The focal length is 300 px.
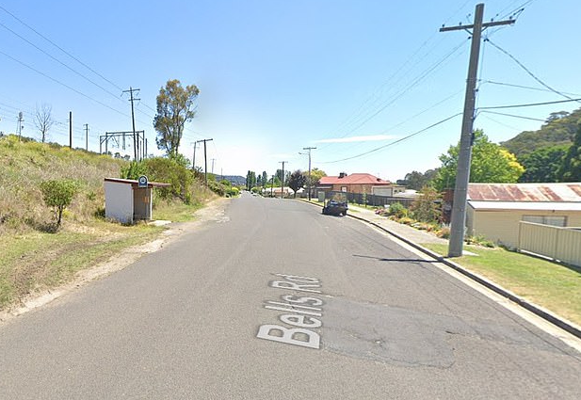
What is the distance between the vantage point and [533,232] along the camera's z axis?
1242 centimetres

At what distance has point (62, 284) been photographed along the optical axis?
6133 mm

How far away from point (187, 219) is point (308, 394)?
18.1m

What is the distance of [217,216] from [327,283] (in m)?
17.9

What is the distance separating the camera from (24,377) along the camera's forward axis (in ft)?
10.1

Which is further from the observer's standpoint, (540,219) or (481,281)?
(540,219)

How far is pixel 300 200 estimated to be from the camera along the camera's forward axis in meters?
59.7

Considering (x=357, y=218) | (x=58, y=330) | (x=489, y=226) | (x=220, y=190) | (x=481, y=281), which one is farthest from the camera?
(x=220, y=190)

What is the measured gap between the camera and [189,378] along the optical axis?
10.4 feet

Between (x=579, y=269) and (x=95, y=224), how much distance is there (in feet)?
58.9

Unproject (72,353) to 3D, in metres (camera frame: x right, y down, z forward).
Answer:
(-2.57, 1.81, 3.58)

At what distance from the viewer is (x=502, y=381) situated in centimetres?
336

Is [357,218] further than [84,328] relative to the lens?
Yes

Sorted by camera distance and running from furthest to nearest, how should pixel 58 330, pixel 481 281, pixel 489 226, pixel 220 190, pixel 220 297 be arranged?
pixel 220 190, pixel 489 226, pixel 481 281, pixel 220 297, pixel 58 330

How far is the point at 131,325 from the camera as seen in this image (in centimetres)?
439

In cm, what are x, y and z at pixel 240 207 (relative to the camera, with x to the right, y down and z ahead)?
(-542, 83, 3304)

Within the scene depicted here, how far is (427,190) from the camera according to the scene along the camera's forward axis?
22786 millimetres

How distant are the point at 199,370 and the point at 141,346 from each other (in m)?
0.97

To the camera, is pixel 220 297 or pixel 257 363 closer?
pixel 257 363

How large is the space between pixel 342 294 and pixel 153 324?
3502mm

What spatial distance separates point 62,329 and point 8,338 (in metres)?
0.56

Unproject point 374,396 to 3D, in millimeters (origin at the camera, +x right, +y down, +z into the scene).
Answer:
(823, 1936, 2999)

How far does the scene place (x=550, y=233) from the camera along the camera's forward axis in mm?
11438
